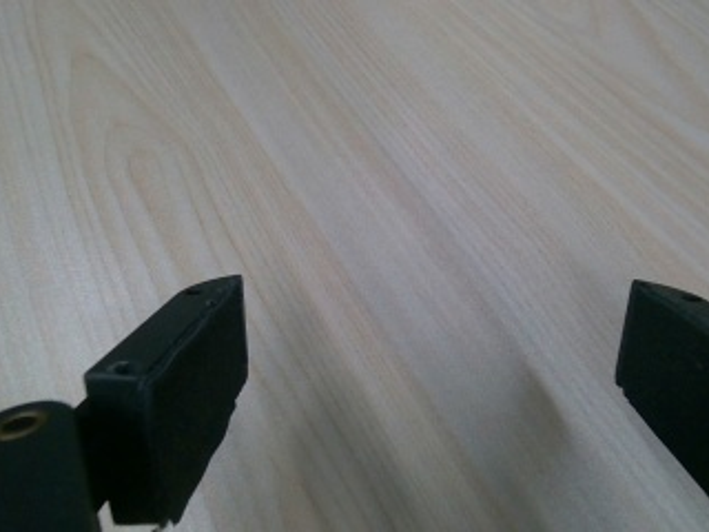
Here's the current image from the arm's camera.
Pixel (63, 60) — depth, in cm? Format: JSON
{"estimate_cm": 17.4}

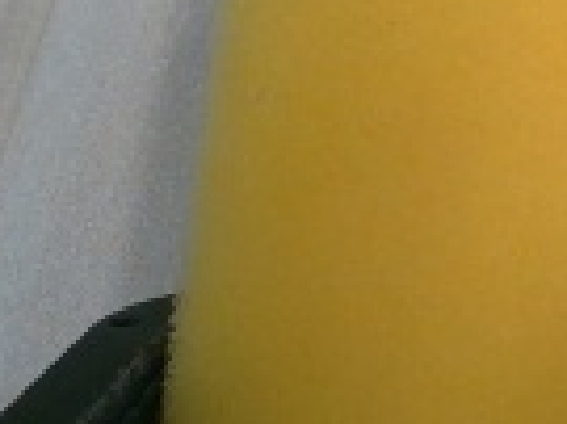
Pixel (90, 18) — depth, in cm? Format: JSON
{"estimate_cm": 11.9}

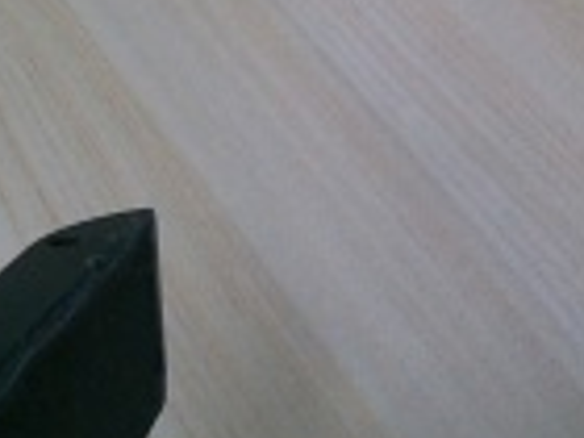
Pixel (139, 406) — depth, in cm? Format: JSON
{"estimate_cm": 9.5}

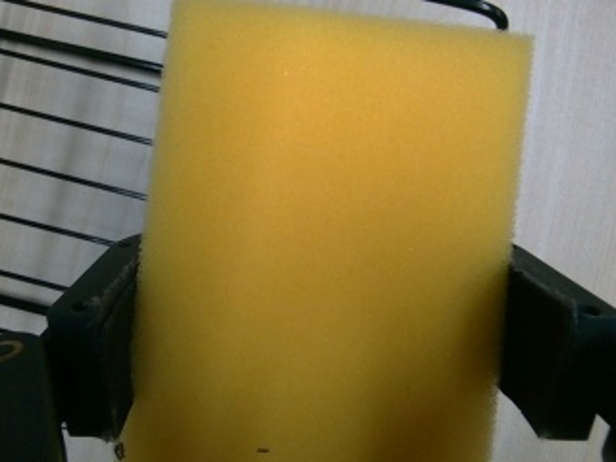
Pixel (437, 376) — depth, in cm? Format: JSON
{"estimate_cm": 7.5}

